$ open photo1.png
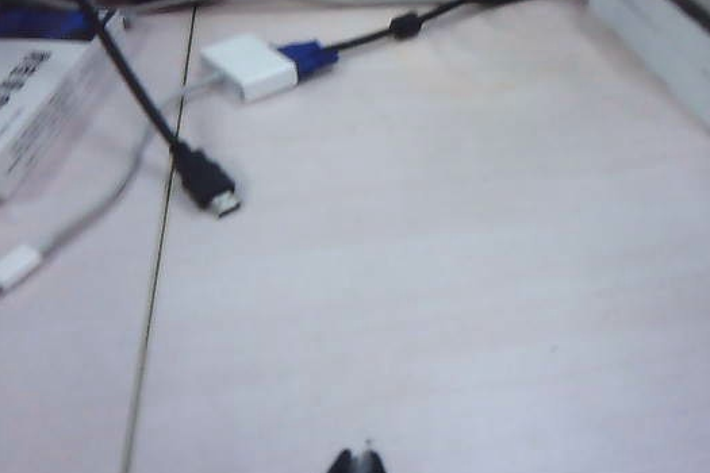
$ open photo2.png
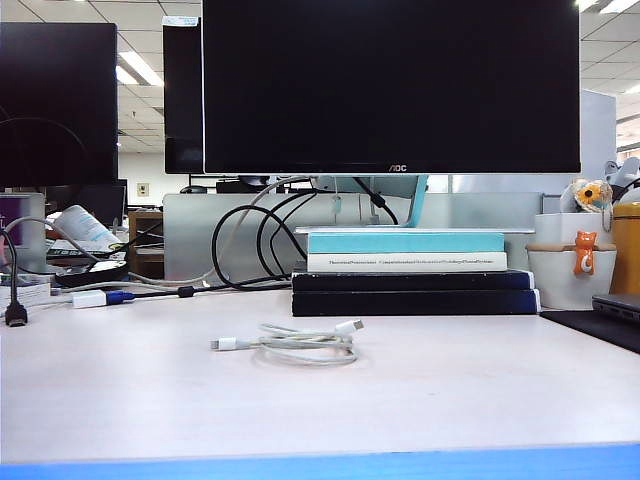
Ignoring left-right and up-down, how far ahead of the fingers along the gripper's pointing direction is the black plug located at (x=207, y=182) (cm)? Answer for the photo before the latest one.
approx. 21.8 cm
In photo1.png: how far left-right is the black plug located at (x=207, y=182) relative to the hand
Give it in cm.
left by 10.0 cm
